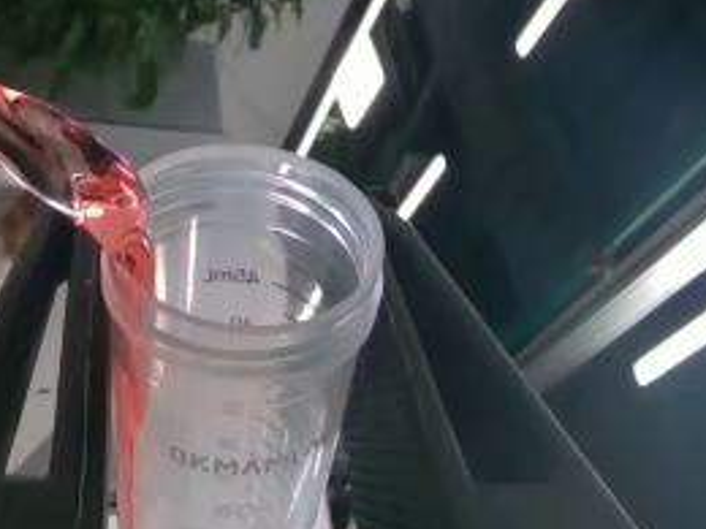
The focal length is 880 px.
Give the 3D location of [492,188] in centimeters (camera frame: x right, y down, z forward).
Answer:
(65.1, -37.3, 457.3)

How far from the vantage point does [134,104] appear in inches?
124.19

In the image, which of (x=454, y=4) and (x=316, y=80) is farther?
(x=454, y=4)

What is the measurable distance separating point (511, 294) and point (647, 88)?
110.2 centimetres

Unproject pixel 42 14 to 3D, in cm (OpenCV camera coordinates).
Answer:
(-101.9, -83.0, 276.5)

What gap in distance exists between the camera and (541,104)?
4.319 m

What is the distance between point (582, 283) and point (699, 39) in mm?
1002

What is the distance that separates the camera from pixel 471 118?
4766 mm

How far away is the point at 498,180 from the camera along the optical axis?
4538 millimetres

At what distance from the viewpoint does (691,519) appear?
3548mm

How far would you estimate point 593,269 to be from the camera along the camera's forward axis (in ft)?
12.330

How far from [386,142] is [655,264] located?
7.508 feet

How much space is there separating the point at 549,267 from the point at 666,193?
854 millimetres

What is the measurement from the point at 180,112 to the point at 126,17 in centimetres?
67.2

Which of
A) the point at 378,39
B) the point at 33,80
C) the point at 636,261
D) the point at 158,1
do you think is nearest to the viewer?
the point at 158,1

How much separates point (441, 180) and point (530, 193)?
0.714m

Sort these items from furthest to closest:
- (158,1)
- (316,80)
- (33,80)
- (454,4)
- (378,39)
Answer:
(378,39), (454,4), (316,80), (33,80), (158,1)

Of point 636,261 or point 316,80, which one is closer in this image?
point 636,261

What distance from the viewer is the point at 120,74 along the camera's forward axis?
306.7cm

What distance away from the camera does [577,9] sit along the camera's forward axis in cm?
415.5

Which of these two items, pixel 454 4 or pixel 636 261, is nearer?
pixel 636 261

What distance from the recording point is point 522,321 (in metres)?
4.085

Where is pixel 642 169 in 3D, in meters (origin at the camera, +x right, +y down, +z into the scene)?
(1.101, -0.376, 3.804)
